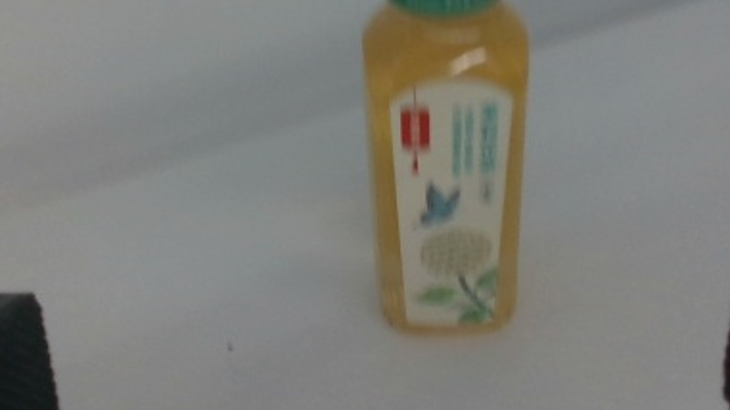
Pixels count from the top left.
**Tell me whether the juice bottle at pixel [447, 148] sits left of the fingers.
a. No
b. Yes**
a

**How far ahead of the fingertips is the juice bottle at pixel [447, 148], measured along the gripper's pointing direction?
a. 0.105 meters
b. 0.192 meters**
b

